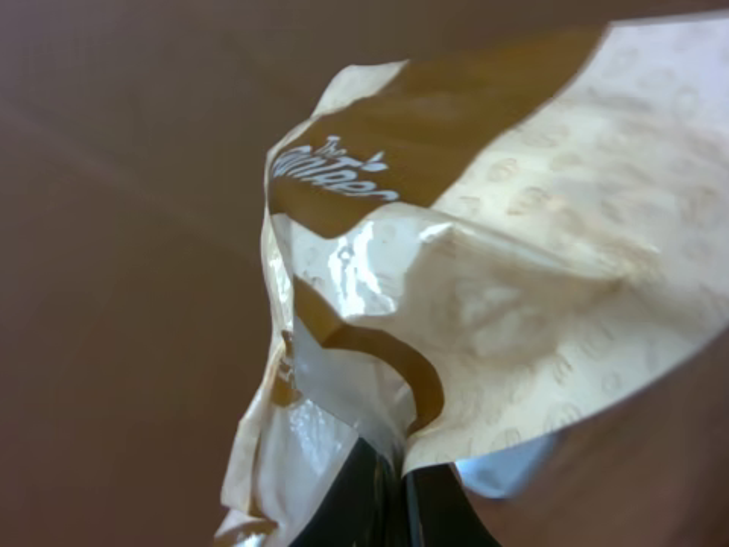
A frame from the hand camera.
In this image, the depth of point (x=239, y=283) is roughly 0.476 metres.
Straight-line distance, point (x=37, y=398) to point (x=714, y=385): 0.600 metres.
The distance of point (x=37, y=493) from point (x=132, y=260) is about 0.321 metres.
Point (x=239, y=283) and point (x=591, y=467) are 0.348 metres apart.
